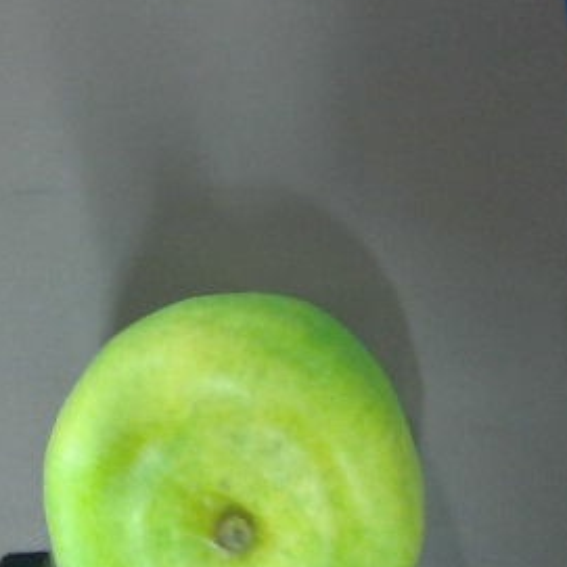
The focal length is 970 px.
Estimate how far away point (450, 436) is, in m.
0.22
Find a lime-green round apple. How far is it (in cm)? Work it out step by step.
Pixel: (233, 473)
Endpoints: (44, 495), (421, 495)
Size in the image = 421 - 44 = 377 px
Actual size ≈ 7.8 cm
Depth = focal length · actual size / size in the image = 970 · 7.8 / 377 = 20.1 cm
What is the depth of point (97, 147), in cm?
22.0
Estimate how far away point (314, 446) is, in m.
0.19
